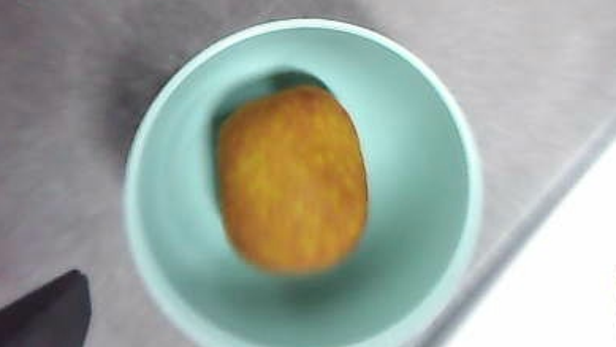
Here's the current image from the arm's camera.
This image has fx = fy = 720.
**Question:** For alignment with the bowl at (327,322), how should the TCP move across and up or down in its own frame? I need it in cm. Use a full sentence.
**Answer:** The alignment correction needed for the bowl at (327,322) in the end effector's frame is 1.3 centimeters left and 9.3 centimeters down.

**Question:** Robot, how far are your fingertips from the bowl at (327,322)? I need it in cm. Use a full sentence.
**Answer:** From the fingertips, the distance to the bowl at (327,322) comes to 14.9 centimeters.

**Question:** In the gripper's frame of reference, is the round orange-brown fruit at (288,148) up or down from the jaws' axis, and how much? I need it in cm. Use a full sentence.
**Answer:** In the gripper's own frame, the vertical correction needed to align with the round orange-brown fruit at (288,148) is 3.2 centimeters down.

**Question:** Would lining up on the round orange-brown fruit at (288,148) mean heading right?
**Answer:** nope

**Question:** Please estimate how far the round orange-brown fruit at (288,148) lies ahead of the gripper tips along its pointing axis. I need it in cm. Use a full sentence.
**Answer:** The along-axis distance from the fingertips to the round orange-brown fruit at (288,148) works out to 13.3 centimeters.

